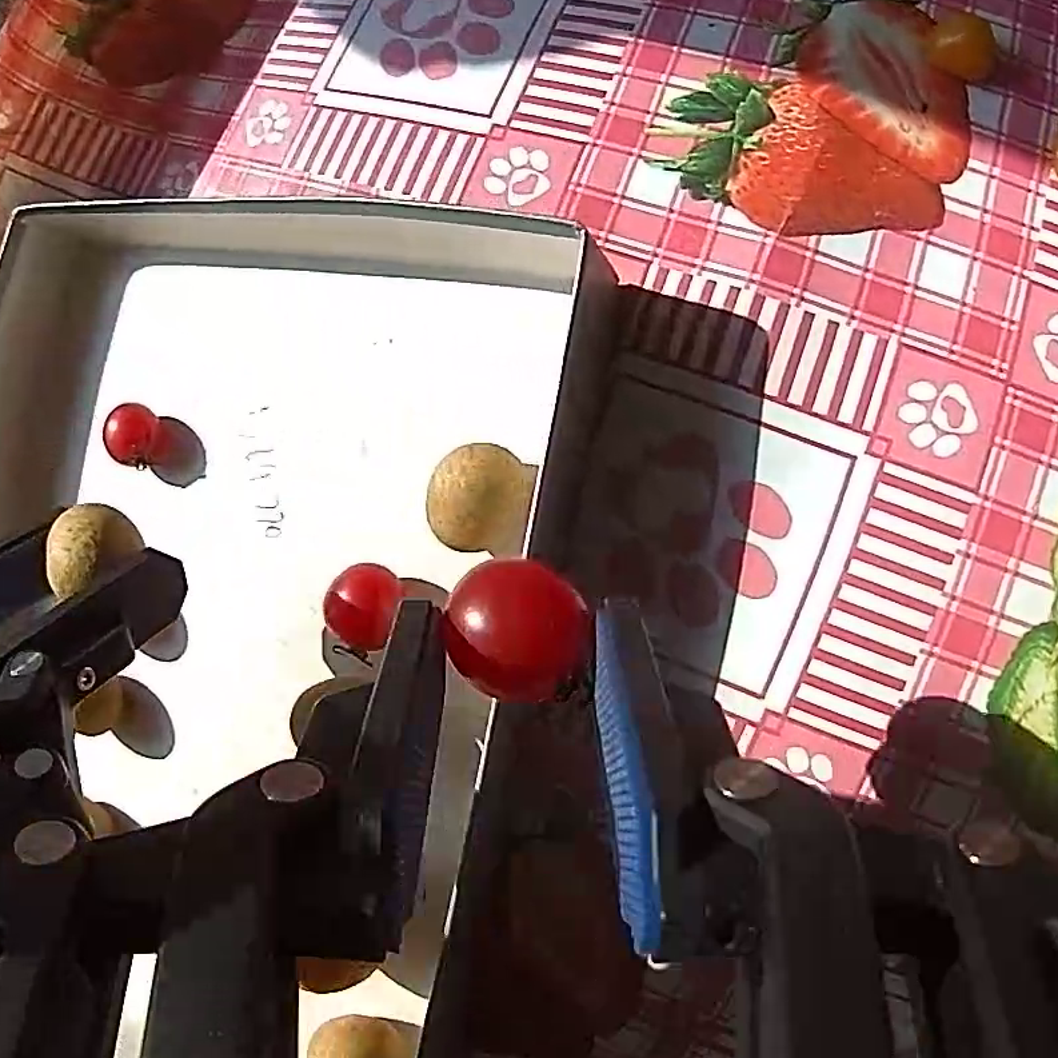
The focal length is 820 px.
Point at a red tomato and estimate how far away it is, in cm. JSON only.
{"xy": [516, 626], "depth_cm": 11.3}
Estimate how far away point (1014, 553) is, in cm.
16.8
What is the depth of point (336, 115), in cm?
25.3
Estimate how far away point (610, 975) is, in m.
0.180
